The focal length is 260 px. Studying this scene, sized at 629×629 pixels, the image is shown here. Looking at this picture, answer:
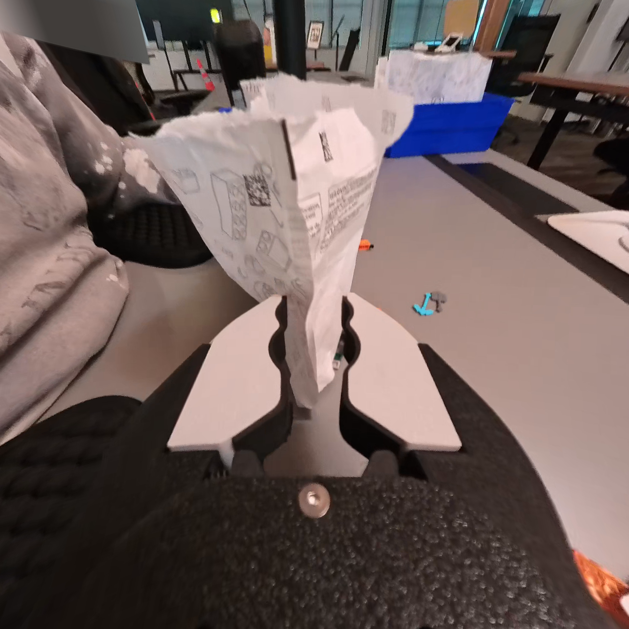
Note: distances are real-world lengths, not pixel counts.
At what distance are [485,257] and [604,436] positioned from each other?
224mm

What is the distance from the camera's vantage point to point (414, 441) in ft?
0.207

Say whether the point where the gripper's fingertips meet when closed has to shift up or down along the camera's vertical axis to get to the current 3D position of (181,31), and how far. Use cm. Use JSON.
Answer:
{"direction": "up", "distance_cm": 447.2}

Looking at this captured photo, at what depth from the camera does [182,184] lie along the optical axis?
5.12 inches

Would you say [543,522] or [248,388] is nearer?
[543,522]

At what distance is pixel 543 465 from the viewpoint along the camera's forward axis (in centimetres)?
17.5

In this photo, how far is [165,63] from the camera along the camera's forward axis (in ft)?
13.884

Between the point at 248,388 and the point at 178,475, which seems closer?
the point at 178,475

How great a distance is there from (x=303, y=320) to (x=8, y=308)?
0.702 ft

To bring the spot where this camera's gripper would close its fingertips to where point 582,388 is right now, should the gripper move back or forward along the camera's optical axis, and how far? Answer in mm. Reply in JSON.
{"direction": "forward", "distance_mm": 70}

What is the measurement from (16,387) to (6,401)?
0.033 feet

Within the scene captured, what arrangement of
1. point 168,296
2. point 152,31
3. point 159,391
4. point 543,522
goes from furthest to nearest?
point 152,31 > point 168,296 > point 159,391 > point 543,522

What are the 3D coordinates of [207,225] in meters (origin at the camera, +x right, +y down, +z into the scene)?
(-0.057, -0.048, 0.141)

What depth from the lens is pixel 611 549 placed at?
14.6 cm

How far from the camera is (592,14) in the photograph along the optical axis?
3307 mm

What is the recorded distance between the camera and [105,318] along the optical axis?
251mm

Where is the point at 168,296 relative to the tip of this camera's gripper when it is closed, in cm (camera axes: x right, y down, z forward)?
(-16.1, -1.1, 14.7)

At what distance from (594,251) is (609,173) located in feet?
11.859

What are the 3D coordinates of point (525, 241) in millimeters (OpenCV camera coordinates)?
(296, -102, 369)

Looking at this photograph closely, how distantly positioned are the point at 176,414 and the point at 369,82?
1585 mm

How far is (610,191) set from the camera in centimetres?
226.6

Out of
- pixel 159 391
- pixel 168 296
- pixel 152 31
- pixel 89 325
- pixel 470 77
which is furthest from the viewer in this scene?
pixel 152 31

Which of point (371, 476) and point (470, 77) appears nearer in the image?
point (371, 476)

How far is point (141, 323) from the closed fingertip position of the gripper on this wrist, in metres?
0.212

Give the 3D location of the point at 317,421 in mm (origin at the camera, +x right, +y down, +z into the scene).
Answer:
(3, 79, 196)

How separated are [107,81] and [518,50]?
14.212 feet

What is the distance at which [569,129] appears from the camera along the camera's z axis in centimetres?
381.4
